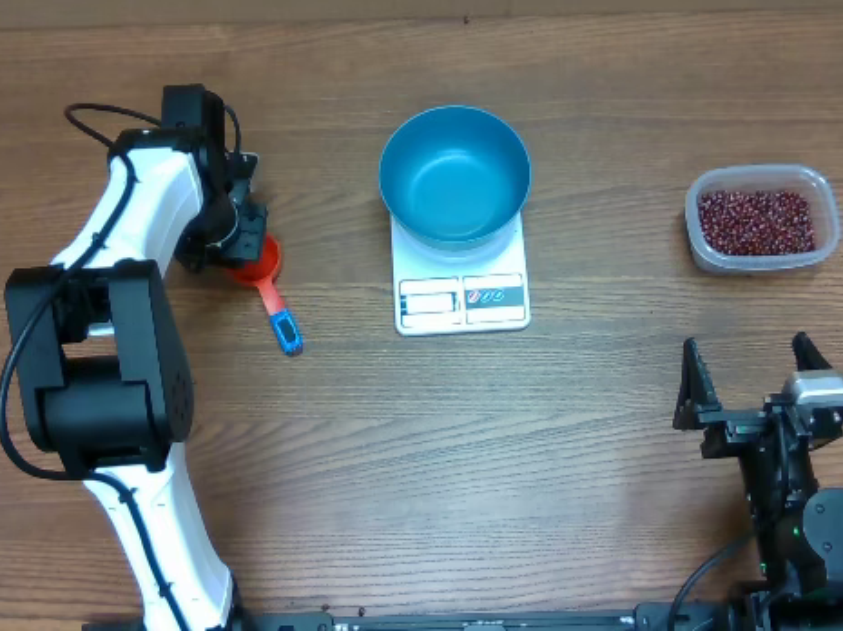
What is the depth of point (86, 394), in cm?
52.7
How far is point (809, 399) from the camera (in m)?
0.746
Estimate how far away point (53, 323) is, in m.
0.516
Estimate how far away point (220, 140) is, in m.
0.801
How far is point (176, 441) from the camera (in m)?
0.544
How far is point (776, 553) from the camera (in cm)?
65.9
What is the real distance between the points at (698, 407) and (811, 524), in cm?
13.4
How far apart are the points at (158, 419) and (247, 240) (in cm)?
36.9
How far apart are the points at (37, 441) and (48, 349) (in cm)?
6.3
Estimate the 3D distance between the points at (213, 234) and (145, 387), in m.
0.314
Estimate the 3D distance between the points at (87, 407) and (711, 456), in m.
0.512
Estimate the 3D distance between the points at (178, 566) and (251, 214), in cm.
38.9
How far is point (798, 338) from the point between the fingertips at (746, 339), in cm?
4.7
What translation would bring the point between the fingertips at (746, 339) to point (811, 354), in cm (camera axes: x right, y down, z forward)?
4.8, 1.2, -2.5
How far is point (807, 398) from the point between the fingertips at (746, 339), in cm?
7.5
